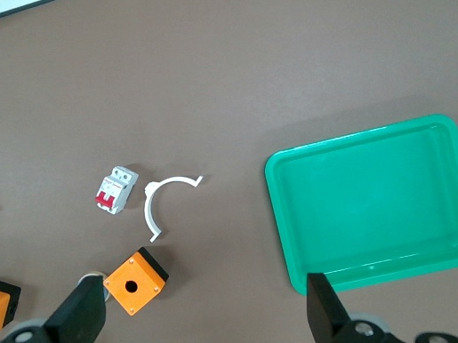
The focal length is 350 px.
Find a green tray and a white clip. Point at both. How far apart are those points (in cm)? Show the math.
Green tray: pixel (373, 206), depth ≈ 61.1 cm
White clip: pixel (152, 187), depth ≈ 63.1 cm
Gap across the image ≈ 40.0 cm
Depth gap = 63.1 − 61.1 = 2.0 cm
Total distance = √(gap across the image² + depth gap²) = √(40.0² + 2.0²) = 40.0 cm
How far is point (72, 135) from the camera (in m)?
0.651
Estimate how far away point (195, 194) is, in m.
0.638
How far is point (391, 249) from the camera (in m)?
0.612
